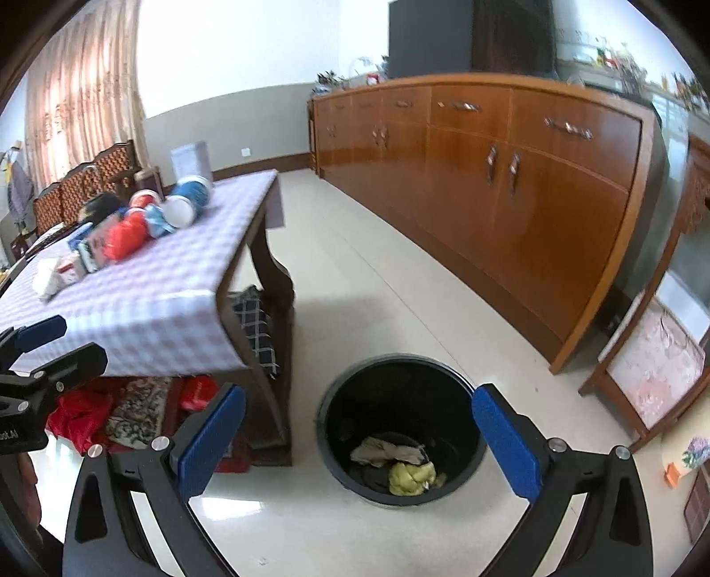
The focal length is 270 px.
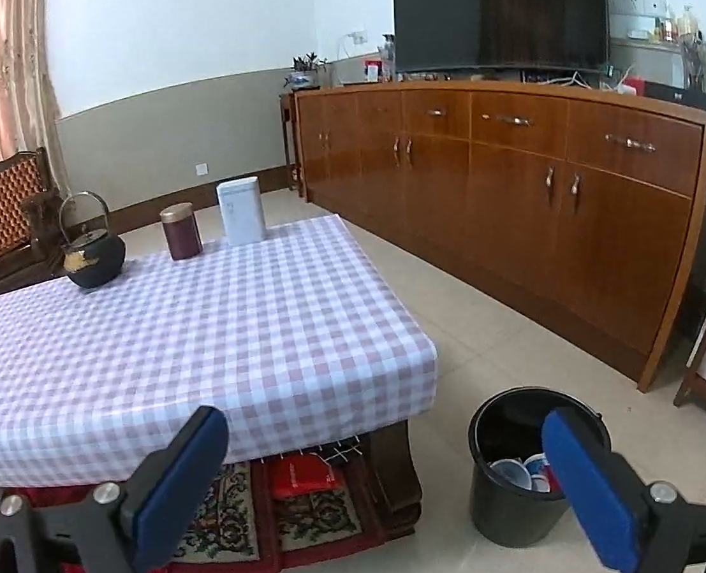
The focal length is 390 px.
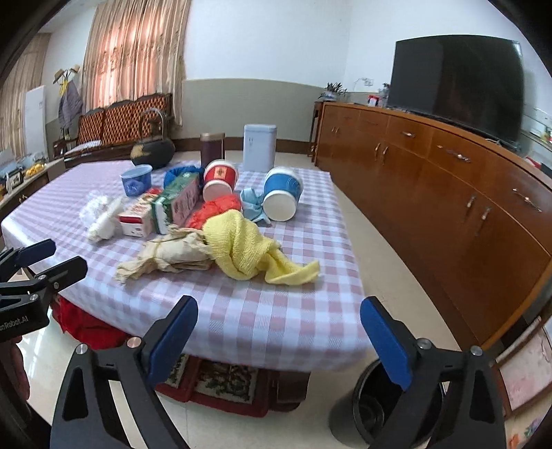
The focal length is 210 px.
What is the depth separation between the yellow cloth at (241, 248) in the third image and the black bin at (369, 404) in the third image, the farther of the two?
Around 23.0cm
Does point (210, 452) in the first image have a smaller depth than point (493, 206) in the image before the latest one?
Yes
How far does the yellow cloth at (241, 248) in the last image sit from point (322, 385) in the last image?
Around 54.0cm
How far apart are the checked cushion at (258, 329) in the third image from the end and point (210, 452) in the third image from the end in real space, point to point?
Around 61.5cm
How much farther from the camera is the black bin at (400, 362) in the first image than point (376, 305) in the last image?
33.2cm
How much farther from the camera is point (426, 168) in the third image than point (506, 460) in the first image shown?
73.9cm
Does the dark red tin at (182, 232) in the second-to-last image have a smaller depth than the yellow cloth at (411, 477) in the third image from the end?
No
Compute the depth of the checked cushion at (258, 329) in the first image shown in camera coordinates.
Around 65.4cm
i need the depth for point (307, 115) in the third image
Around 240.3cm
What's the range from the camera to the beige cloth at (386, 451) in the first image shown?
Around 49.3cm
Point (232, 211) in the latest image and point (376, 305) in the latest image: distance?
Around 18.0cm
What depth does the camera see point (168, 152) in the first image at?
Around 189.6cm
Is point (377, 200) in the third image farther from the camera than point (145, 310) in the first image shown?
Yes
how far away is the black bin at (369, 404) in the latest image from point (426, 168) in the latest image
Around 102.2cm
